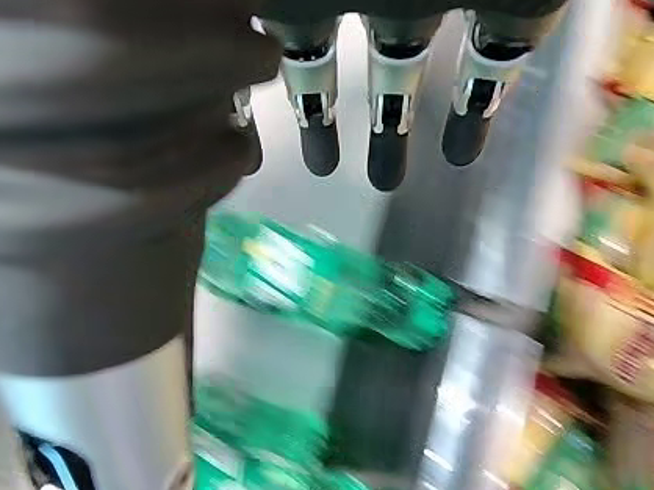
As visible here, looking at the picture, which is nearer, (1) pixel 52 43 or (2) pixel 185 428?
(1) pixel 52 43

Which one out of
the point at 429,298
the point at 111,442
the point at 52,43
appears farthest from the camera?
the point at 429,298

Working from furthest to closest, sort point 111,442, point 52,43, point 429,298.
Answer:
point 429,298, point 111,442, point 52,43

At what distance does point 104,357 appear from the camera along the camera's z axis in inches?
2.33

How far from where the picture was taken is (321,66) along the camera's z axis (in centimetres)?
16.2

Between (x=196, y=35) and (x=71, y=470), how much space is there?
0.058 m

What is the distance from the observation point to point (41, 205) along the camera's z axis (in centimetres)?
4.9

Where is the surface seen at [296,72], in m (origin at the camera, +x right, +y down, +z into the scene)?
(-0.010, -0.055, 0.163)

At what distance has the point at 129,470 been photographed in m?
0.067

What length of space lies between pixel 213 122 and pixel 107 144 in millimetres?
14

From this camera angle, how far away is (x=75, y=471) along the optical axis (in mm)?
65

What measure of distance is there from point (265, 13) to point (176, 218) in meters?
0.055

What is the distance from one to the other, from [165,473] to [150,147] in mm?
48

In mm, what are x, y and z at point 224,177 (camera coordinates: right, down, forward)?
(-13, -8, 63)

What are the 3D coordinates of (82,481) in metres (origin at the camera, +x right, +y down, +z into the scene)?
(-0.034, 0.033, 0.066)

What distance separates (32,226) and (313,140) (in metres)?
0.153

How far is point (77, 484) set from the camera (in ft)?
0.216

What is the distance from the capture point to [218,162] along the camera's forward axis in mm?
61

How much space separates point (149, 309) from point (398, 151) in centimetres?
14.7

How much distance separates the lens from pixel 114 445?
6.5 centimetres

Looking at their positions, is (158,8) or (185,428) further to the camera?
(185,428)

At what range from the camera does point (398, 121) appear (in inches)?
7.11
